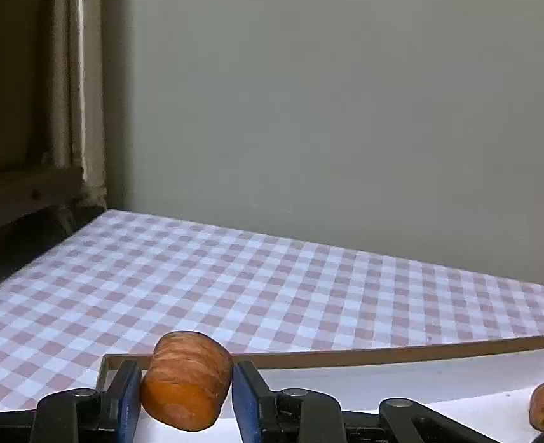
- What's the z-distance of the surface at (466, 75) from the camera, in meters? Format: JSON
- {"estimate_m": 0.483}
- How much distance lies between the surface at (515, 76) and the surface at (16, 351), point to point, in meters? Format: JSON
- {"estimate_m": 0.551}
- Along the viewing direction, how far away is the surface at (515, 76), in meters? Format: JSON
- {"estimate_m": 0.467}
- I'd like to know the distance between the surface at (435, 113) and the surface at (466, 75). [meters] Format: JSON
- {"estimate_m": 0.059}
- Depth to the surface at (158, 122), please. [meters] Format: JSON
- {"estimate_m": 0.595}
